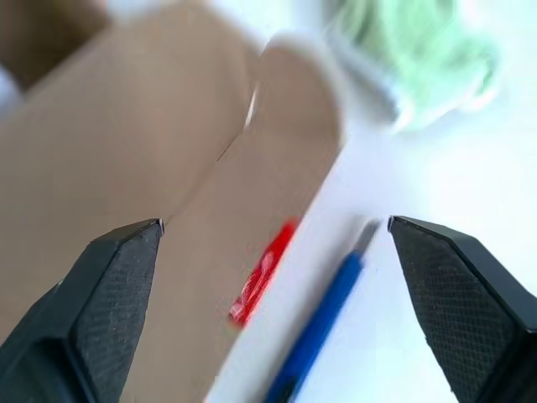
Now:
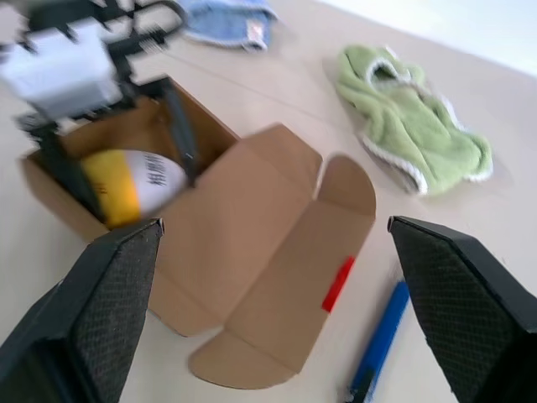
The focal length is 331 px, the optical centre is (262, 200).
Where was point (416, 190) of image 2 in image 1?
[397, 118]
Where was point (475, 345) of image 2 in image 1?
on the gripper
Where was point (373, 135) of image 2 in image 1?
[348, 29]
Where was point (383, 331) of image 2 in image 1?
[318, 324]
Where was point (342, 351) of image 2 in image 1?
[260, 351]
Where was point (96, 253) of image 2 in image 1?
on the gripper
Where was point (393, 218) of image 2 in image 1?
on the gripper
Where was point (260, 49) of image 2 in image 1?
out of view
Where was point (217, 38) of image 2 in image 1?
out of view
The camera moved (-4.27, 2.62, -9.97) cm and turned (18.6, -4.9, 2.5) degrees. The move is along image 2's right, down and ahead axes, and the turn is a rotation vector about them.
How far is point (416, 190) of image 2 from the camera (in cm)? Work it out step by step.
Same point in image 1: (397, 118)
Lens distortion: small
Without the rotation = (397, 118) rotated by (-18.6, 4.9, -2.5) degrees = (425, 220)
Shift in y = 220 - 190 = 30 px
Pixels from centre = 220 - 200 = 20 px
Depth = (focal length × move down - pixels from centre × move ahead) / shift = (331 × 2.62 - 20 × (-9.97)) / 30 = (867.22 - (-199.4)) / 30 = 1066.62 / 30 = 35.6 cm
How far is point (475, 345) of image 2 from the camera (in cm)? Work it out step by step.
Same point in image 1: it moves with the camera, so can't triangulate
Depth ≈ 6.4 cm
